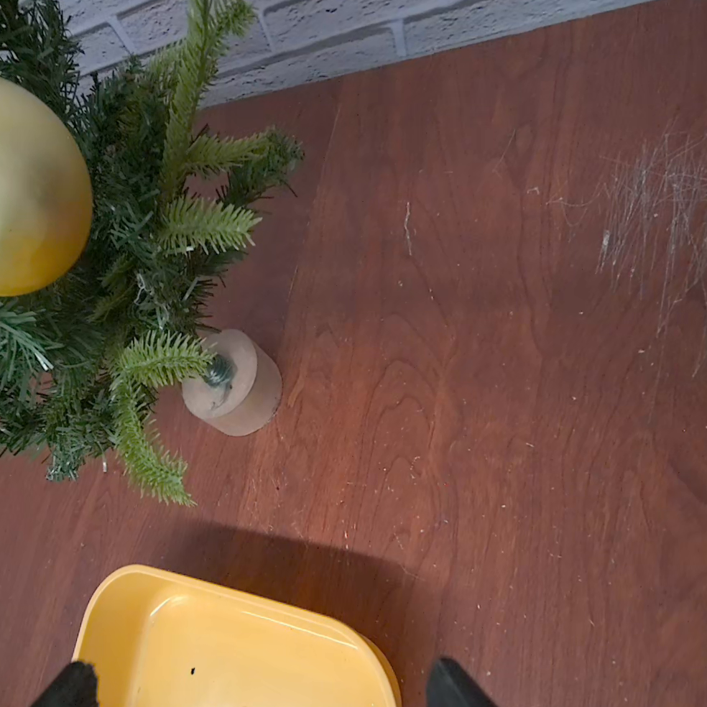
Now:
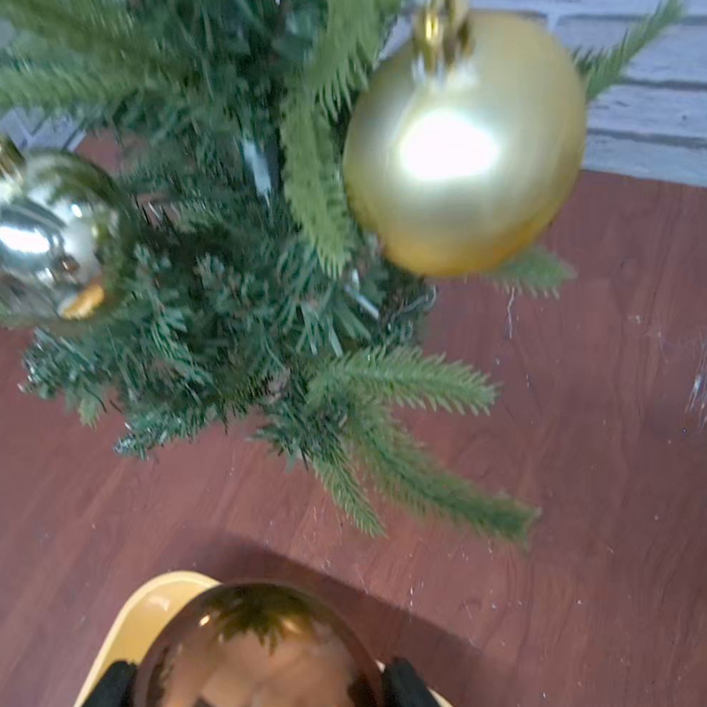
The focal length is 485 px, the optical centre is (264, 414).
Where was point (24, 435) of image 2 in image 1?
[20, 480]
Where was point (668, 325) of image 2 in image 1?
[570, 184]
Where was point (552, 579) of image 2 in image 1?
[475, 490]
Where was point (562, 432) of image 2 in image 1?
[470, 337]
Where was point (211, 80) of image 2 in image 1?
moved
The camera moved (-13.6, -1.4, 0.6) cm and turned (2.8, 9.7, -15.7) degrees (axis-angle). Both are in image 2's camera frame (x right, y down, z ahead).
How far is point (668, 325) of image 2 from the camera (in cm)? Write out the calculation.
Match in image 1: (570, 184)
Lens distortion: small, but non-square pixels can throw off triangulation
Estimated depth ≈ 40.1 cm
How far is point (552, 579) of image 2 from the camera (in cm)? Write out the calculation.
Match in image 1: (475, 490)
Lens distortion: small, but non-square pixels can throw off triangulation
Estimated depth ≈ 34.2 cm
